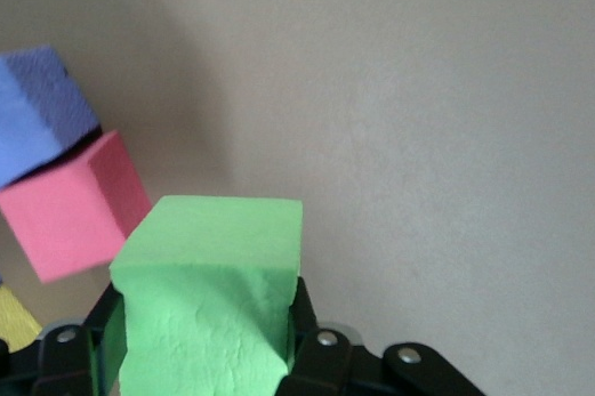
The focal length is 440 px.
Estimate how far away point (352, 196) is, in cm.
29.7
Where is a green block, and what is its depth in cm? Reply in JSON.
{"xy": [206, 272], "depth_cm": 13.1}
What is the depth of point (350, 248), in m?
0.308
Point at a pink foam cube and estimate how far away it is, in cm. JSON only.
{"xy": [71, 213], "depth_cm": 24.4}
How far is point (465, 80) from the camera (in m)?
0.274
